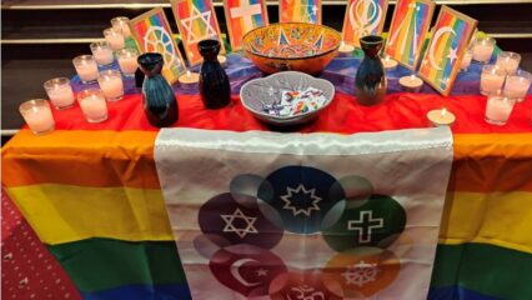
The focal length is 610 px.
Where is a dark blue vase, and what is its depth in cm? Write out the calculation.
Location: (157, 91)
Endpoints: (147, 53), (165, 126)
Size in the image = √((165 − 147)² + (126 − 53)²) = 75 px
True size ≈ 14.3 cm
Distance = focal length × true size / size in the image = 610 × 14.3 / 75 = 116.3 cm
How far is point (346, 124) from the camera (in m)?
1.191
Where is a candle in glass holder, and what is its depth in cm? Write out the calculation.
Location: (38, 115)
Endpoints: (28, 101), (49, 131)
Size in the image = √((49 − 28)² + (131 − 101)²) = 37 px
True size ≈ 6.9 cm
Distance = focal length × true size / size in the image = 610 × 6.9 / 37 = 113.8 cm
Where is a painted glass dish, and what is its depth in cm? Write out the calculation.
Location: (292, 46)
Endpoints: (244, 48), (339, 46)
Size in the image = √((339 − 244)² + (48 − 46)²) = 95 px
True size ≈ 21.9 cm
Distance = focal length × true size / size in the image = 610 × 21.9 / 95 = 140.6 cm
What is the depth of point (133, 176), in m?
1.132
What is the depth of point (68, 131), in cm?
115.9
